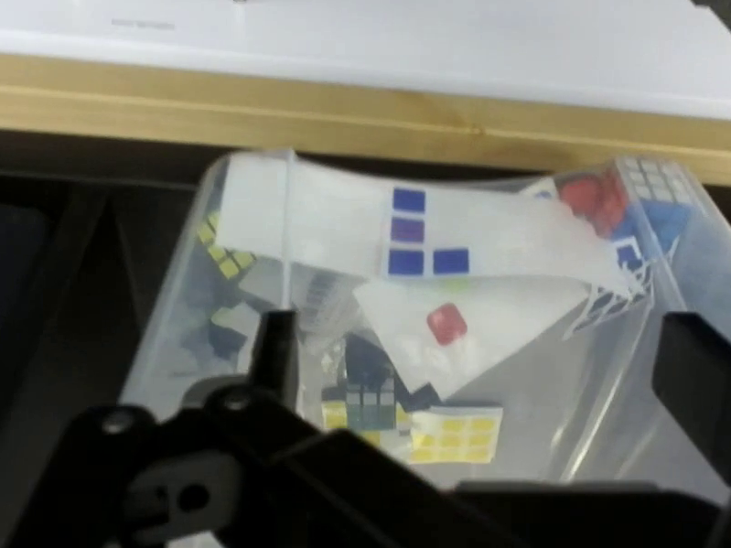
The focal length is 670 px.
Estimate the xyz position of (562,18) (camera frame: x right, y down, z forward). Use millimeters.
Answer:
(134, -174, 458)

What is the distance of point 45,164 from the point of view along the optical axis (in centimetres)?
33.6

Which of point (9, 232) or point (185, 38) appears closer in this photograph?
point (9, 232)

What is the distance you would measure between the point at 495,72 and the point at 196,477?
333 millimetres

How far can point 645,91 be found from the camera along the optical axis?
393mm

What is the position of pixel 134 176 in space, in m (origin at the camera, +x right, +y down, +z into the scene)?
(-0.117, -0.050, 0.339)

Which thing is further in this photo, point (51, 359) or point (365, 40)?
point (365, 40)

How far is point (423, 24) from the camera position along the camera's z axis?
0.430 meters

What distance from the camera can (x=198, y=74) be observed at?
365mm

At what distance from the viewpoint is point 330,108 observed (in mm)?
351

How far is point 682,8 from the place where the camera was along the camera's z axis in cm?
49.6

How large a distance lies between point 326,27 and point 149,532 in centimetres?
35.7

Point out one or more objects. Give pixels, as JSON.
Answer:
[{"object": "white-gridded block", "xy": [653, 177]}]

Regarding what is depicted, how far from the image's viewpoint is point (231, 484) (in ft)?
0.378

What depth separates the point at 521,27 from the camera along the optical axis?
1.446 ft

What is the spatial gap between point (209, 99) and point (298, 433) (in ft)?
0.907

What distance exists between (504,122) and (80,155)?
22.2 centimetres
